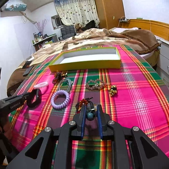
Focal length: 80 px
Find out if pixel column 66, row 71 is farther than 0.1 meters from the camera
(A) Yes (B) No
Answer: (A)
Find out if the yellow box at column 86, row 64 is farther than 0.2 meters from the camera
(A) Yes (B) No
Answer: (A)
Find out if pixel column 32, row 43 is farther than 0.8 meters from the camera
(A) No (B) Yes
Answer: (B)
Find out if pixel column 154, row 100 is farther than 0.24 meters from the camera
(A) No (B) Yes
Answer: (A)
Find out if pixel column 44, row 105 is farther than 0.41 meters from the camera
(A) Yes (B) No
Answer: (B)
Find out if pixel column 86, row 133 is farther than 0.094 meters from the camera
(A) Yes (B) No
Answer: (A)
